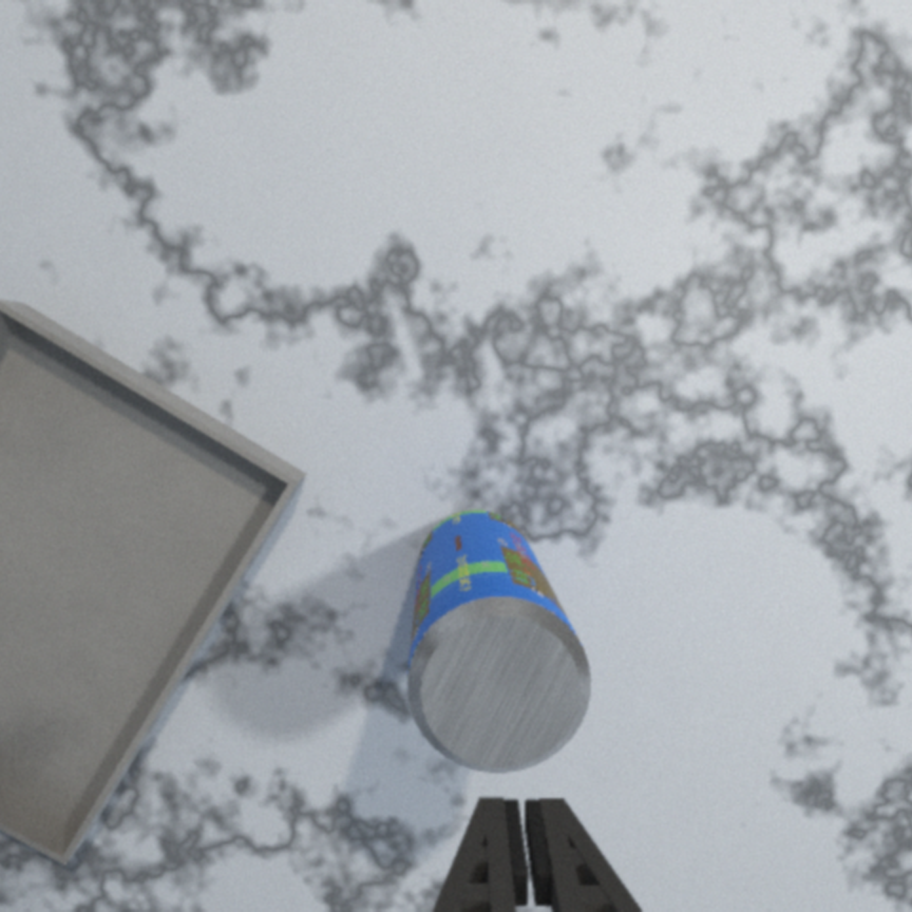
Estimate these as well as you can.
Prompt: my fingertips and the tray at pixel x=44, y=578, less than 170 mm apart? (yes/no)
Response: No

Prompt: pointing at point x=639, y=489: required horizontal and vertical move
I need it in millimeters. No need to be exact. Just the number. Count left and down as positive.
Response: (-73, -13)

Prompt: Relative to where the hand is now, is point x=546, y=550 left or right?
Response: right

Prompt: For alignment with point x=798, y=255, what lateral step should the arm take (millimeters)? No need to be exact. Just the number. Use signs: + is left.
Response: -142

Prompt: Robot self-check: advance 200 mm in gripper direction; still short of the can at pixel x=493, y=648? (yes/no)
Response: No

